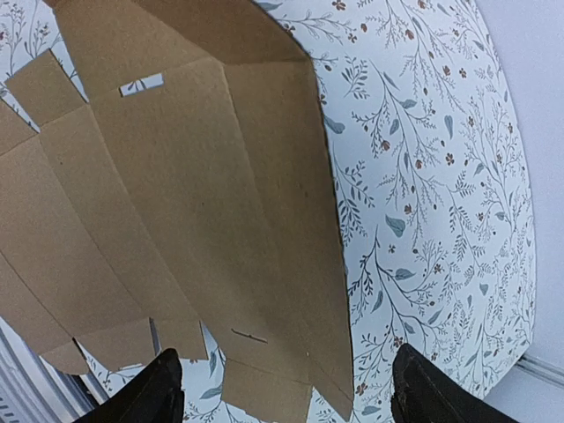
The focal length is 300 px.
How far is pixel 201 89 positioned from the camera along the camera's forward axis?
9.5 centimetres

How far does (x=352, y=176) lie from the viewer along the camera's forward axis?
30.1cm

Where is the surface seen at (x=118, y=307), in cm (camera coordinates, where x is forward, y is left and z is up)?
(22.3, 14.1, -8.3)

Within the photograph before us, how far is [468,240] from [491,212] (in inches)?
2.79

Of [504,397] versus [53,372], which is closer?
[53,372]

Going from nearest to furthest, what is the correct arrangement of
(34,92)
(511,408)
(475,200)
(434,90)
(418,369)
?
(418,369) → (34,92) → (434,90) → (475,200) → (511,408)

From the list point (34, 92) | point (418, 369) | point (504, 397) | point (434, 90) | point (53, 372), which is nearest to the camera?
point (418, 369)

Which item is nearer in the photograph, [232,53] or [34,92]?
[232,53]

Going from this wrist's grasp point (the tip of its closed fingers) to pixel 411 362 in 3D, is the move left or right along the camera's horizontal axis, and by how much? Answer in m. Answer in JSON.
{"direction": "right", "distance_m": 0.037}

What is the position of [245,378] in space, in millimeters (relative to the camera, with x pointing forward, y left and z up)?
(243, 34, -153)

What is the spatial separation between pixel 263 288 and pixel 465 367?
455 millimetres

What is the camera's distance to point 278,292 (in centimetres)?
14.9

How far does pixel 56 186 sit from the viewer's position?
15.9 cm

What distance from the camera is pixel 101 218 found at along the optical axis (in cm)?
17.8

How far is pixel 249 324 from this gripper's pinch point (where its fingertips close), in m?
0.11

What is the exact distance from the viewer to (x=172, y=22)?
78 mm

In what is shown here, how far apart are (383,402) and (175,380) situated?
0.37 meters

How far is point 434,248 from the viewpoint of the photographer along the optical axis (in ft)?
1.13

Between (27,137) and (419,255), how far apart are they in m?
0.39

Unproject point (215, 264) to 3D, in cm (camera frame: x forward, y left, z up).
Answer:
(16.4, 3.8, -3.1)

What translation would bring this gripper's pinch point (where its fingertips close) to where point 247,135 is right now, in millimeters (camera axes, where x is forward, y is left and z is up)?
(2, 13, 77)

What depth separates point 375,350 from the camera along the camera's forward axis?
324mm

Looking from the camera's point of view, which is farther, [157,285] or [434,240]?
[434,240]

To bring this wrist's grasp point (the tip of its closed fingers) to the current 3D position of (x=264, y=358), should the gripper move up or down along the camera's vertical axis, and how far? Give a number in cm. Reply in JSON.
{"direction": "down", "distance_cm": 6.6}

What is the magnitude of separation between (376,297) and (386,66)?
0.874ft

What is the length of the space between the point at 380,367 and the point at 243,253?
0.29m

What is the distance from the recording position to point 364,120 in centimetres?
30.2
